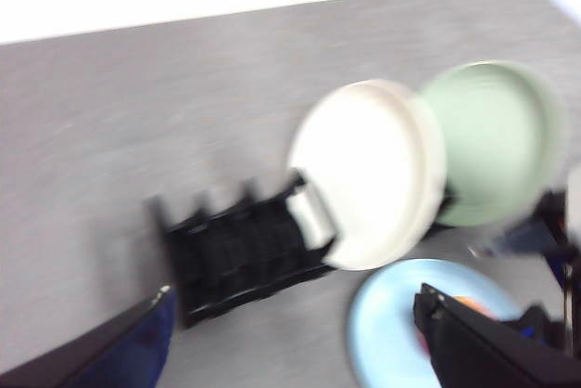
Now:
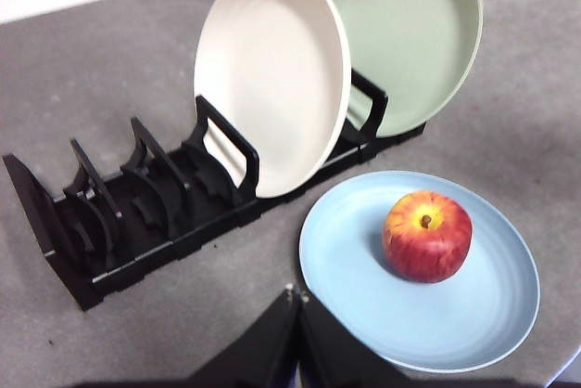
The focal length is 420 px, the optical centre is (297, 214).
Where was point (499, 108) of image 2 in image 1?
hidden
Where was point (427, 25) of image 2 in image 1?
[508, 144]
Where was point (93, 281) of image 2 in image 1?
[195, 311]
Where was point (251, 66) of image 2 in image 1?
[350, 151]
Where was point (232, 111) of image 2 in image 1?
[323, 180]
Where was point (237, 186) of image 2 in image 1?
[315, 247]
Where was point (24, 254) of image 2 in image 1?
[142, 268]
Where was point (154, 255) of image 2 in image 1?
[243, 296]
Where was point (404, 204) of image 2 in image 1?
hidden
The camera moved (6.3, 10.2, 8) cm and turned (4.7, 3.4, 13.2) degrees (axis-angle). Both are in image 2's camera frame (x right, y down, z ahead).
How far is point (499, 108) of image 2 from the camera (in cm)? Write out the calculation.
In image 1: hidden, so can't triangulate
Estimated depth: about 53.9 cm
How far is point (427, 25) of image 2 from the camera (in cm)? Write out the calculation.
In image 1: (508, 144)
Lens distortion: small
With the camera's turn undone = (508, 144) rotated by (-4.7, -3.4, -13.2) degrees = (459, 139)
Disparity in y = 139 - 25 = 114 px
Pixels from centre = 139 - 214 = -75 px
Depth = (focal length * move down - pixels from centre * move ahead) / disparity = (420 * 10.2 - (-75) * 8) / 114 = (4284 - (-600)) / 114 = 4884 / 114 = 42.8 cm
